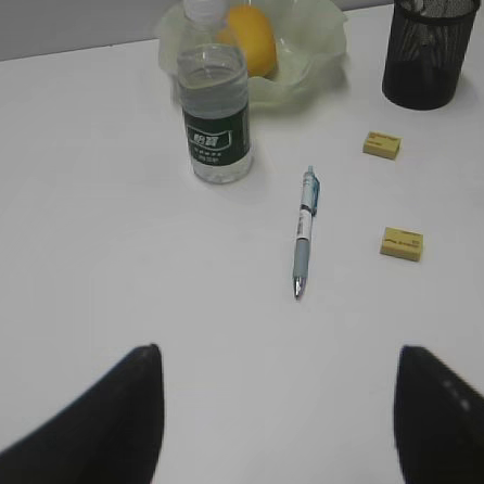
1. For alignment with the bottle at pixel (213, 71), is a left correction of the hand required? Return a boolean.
True
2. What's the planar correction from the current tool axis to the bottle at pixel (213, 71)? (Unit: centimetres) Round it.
left by 5, up by 5
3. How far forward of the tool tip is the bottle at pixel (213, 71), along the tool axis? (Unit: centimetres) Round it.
34
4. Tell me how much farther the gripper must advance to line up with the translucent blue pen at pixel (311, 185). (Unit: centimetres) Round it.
38
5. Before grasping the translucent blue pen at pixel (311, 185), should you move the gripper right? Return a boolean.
True
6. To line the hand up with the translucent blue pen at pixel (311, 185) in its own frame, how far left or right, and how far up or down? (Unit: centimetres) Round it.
right by 4, down by 5
